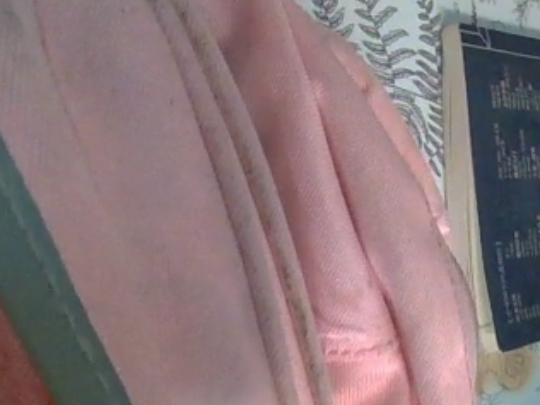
Question: Quick one: depth of pixel (388,284)?
Answer: Seen from the camera, pixel (388,284) lies at a depth of 5.7 in.

Question: Pixel (234,400) and pixel (472,11): distance?
Answer: Between pixel (234,400) and pixel (472,11), the distance is 9.2 in.

Question: How far away from the viewer does pixel (252,207) sit?
Answer: Relative to the camera, pixel (252,207) sits at a depth of 4.5 in.

Question: how far away is pixel (252,207) from pixel (388,284)
Answer: The distance of pixel (388,284) from pixel (252,207) is about 1.8 in.

Question: How far does the camera sit from pixel (180,77)?
Answer: Judging by eye, pixel (180,77) is 4.3 in from the camera.

Question: dist pixel (197,28) to pixel (180,77)?
Answer: The distance of pixel (197,28) from pixel (180,77) is about 0.5 in.

Question: Estimate the camera's range to pixel (171,168).
Answer: Measured from the camera, pixel (171,168) is 4.0 in away.

Question: What's the camera depth reading for pixel (234,400)?
Answer: Pixel (234,400) appears at a camera distance of 3.9 in.

